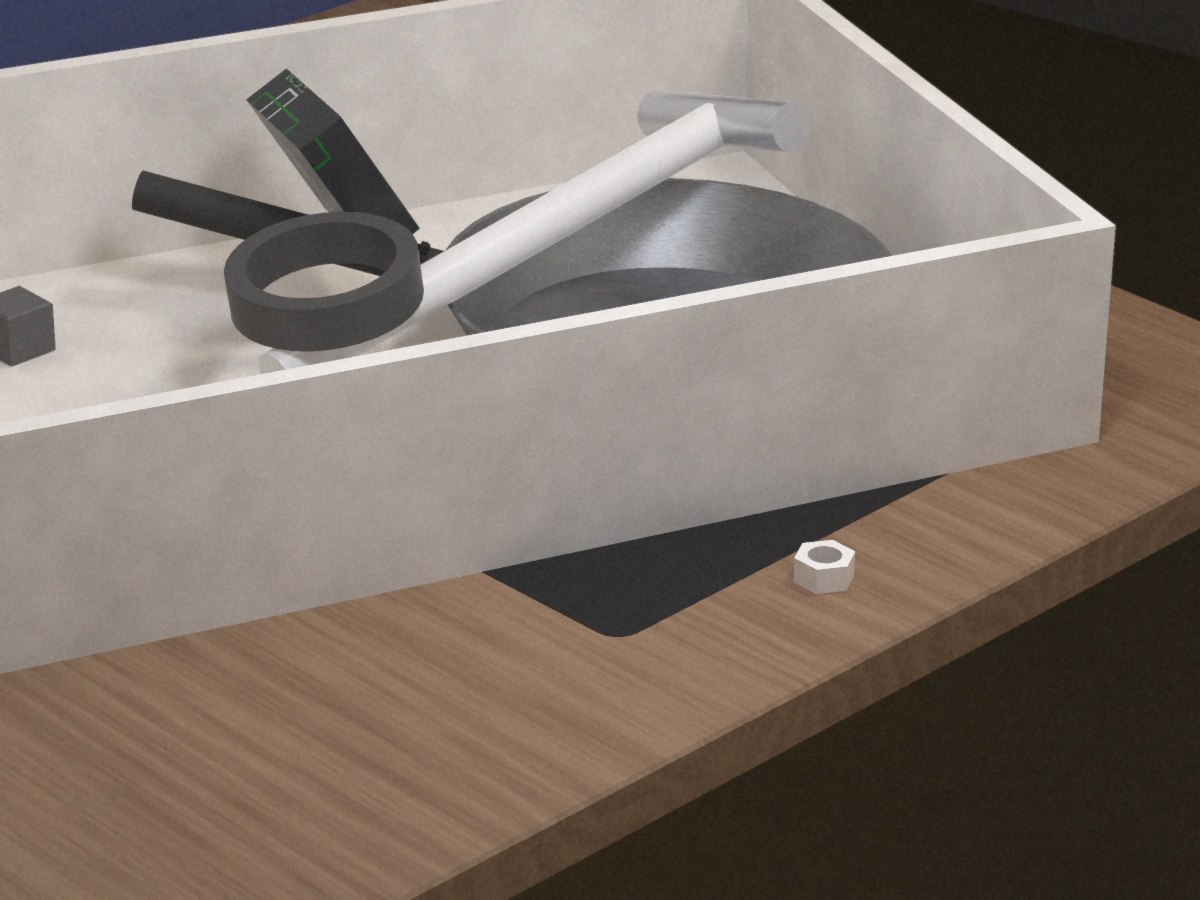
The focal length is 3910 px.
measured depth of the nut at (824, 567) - 1.83 m
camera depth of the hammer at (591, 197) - 2.03 m
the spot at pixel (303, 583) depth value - 1.81 m
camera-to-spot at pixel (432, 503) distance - 1.82 m
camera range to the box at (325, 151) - 1.99 m
